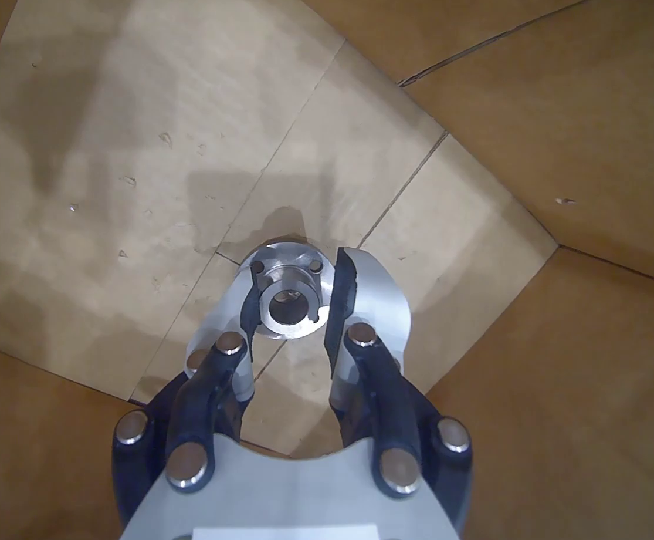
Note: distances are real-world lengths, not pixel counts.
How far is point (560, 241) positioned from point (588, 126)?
111 mm

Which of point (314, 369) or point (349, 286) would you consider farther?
point (314, 369)

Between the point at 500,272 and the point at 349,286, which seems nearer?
the point at 349,286

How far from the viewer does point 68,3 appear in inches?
3.43

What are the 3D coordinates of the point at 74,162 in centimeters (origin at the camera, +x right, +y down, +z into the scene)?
(-10.7, -4.6, 10.8)

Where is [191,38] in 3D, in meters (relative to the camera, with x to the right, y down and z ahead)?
(-0.053, -0.091, 0.103)

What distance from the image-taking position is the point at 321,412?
0.616 ft

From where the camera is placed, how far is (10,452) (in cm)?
10.3

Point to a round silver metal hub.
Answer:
(290, 303)

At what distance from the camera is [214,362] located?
78 mm

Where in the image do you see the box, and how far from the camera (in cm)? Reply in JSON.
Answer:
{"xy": [109, 150], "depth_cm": 11.0}

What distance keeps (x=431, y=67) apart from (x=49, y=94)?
14.8cm

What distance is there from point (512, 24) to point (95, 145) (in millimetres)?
149

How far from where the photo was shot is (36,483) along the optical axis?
4.02 inches

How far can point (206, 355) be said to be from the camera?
0.08 meters

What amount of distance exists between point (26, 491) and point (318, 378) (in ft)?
0.49

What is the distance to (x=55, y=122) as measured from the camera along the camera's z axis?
0.330ft

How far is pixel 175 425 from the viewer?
0.06m

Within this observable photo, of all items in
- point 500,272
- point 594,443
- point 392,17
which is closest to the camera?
point 392,17
